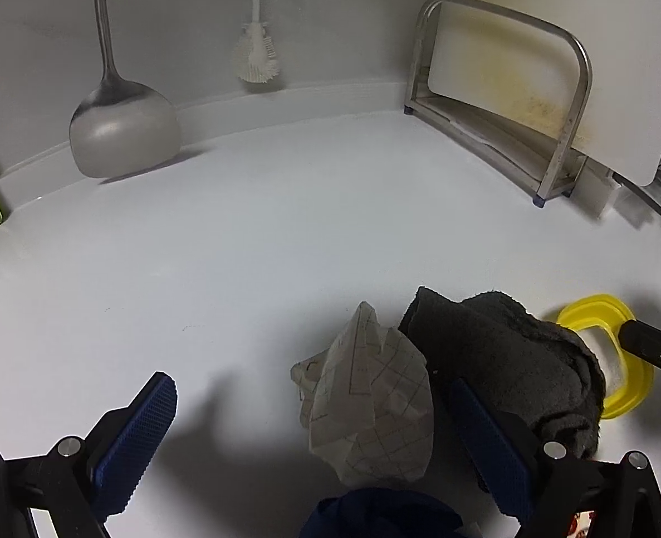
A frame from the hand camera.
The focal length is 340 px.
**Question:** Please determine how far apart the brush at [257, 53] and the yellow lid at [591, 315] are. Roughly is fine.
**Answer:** ~0.35m

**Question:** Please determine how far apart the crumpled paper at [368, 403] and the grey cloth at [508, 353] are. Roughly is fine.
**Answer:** ~0.06m

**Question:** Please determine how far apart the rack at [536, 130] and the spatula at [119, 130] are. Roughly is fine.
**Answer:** ~0.36m

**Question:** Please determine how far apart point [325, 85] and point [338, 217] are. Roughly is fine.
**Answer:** ~0.20m

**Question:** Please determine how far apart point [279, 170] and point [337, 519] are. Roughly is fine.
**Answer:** ~0.26m

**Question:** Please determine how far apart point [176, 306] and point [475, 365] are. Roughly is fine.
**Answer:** ~0.15m

